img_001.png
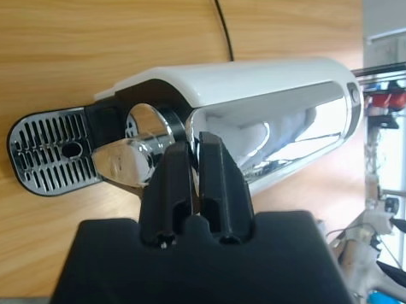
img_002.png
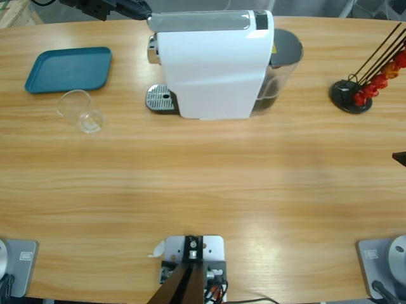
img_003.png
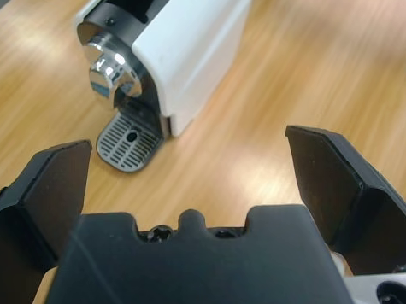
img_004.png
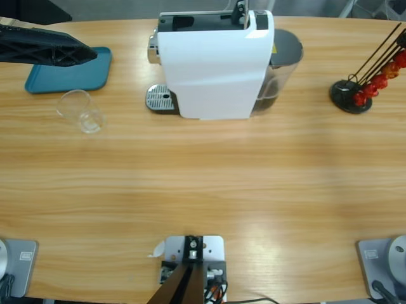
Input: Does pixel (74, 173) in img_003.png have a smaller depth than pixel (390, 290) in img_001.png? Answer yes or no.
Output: yes
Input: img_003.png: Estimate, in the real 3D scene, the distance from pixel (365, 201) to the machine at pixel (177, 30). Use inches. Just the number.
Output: 8.0
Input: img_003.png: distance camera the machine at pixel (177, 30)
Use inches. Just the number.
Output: 8.9
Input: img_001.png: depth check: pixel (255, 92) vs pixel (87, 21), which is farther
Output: pixel (87, 21)
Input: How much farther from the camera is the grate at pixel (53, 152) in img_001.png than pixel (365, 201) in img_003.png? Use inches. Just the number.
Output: 6.4
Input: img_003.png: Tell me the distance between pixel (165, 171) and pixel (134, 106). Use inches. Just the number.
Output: 4.6
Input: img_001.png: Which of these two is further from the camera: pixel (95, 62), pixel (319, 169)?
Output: pixel (319, 169)
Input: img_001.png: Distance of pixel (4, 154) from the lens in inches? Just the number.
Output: 9.3
